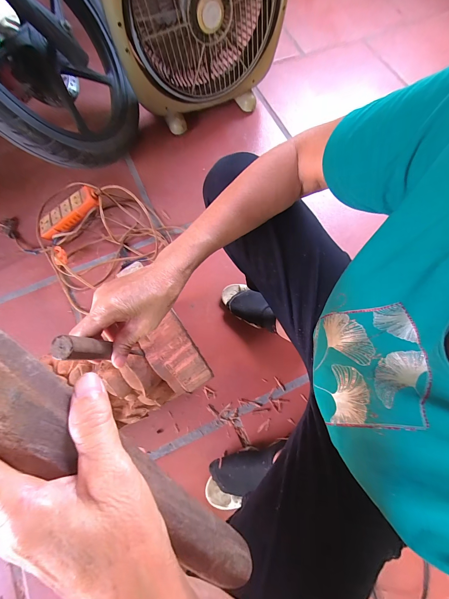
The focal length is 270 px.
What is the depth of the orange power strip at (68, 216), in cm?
72.1
